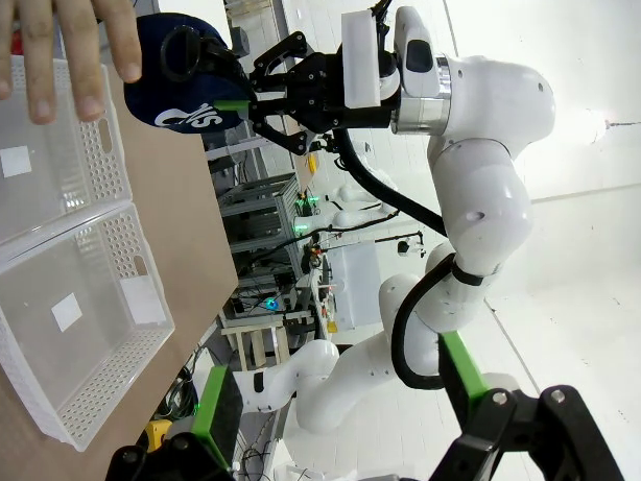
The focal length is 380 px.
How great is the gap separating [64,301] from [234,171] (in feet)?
8.279

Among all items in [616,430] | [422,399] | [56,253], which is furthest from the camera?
[422,399]

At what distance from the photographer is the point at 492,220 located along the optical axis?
0.347m

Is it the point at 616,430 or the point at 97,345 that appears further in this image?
the point at 616,430

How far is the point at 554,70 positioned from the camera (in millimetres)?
2978

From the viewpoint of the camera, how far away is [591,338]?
8.409 ft

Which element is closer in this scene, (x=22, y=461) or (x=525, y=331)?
(x=22, y=461)

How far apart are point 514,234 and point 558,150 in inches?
144.94

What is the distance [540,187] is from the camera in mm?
3310

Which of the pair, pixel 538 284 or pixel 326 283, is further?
pixel 538 284

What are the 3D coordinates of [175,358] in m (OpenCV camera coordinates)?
(-0.274, 0.223, 0.659)

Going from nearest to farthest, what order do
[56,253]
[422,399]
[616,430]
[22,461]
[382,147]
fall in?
[22,461], [56,253], [616,430], [422,399], [382,147]

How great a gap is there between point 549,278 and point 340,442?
2749mm

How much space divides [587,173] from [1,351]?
4313 mm

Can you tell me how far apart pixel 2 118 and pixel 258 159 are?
329.0 centimetres

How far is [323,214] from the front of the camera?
2420 millimetres

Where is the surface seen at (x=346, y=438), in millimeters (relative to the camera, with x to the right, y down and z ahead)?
(182, 1385, 2399)

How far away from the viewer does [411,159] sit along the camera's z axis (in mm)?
3406

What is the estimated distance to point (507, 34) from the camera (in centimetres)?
296.4

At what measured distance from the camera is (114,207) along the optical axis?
0.482m

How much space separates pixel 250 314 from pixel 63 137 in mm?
1887

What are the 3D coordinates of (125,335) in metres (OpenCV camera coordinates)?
(-0.314, 0.152, 0.543)

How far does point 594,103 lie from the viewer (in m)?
2.984
